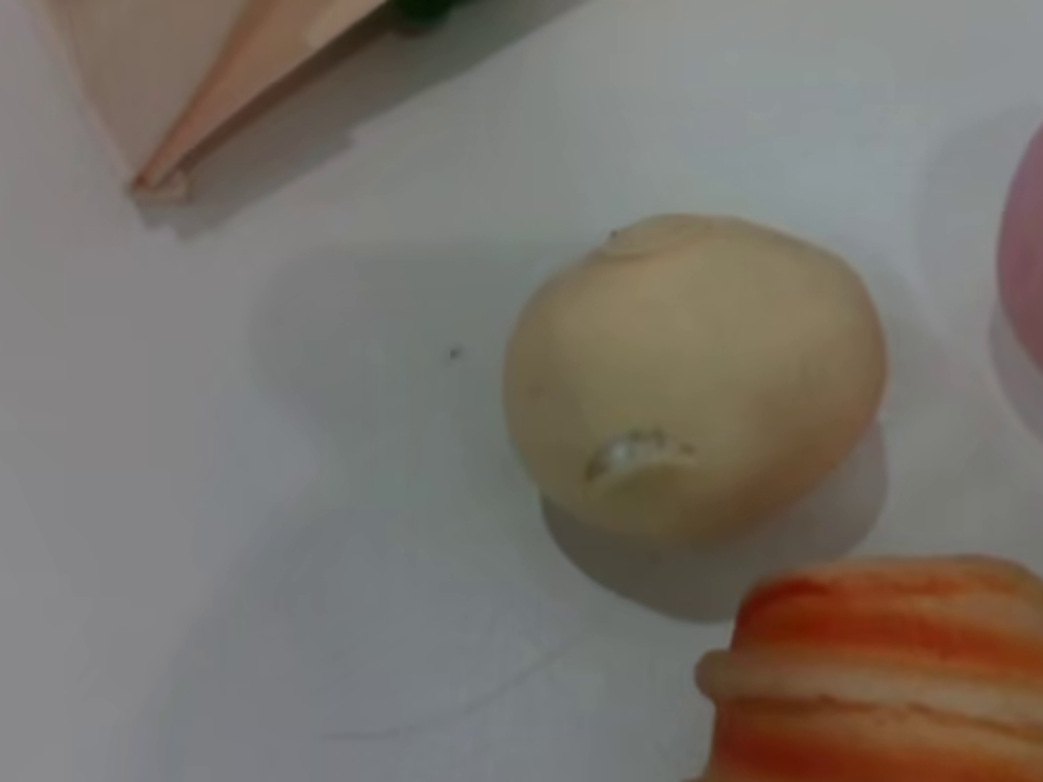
The pale beige ball is approximately 0.060 meters in width.
From the camera's viewpoint, the farther of the pale beige ball and the bag is the bag.
